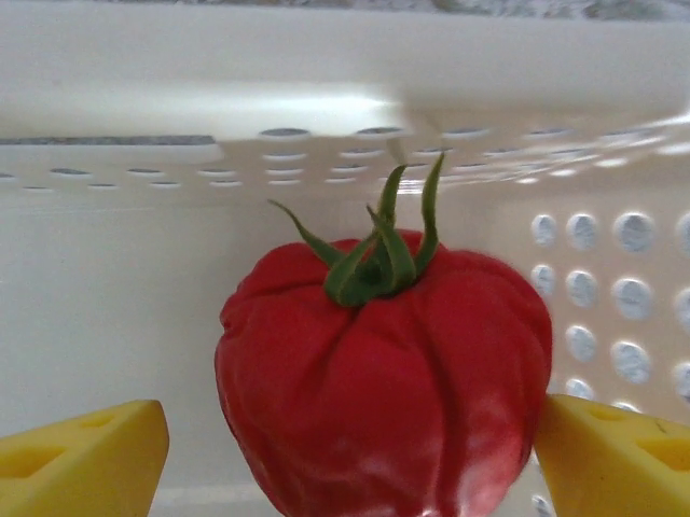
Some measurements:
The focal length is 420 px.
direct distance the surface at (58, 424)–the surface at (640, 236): 124mm
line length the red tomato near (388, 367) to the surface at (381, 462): 16mm
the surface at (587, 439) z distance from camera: 75mm
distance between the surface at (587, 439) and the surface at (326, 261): 59mm
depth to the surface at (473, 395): 72mm
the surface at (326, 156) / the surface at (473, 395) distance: 51mm
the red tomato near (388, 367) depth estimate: 73mm
